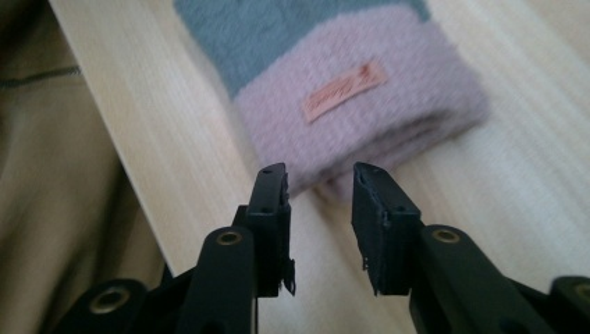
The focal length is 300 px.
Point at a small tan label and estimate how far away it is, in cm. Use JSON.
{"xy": [368, 75], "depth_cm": 11.0}
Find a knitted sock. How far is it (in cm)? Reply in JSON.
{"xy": [351, 82], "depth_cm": 11.2}
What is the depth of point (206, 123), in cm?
16.2
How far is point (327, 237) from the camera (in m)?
0.14
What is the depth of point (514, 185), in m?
0.13
